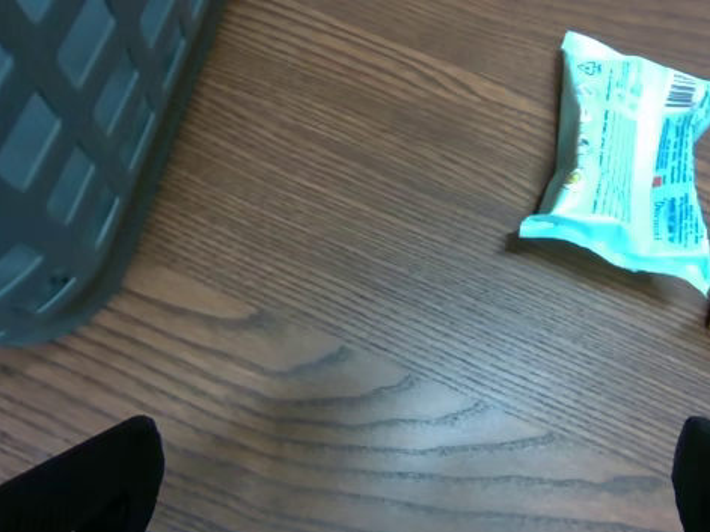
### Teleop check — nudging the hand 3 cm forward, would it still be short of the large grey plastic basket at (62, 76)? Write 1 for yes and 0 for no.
1

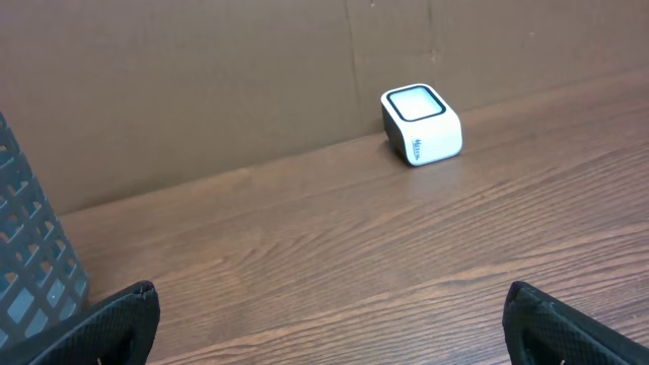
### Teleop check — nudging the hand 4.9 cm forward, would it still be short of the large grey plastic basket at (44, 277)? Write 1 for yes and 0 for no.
1

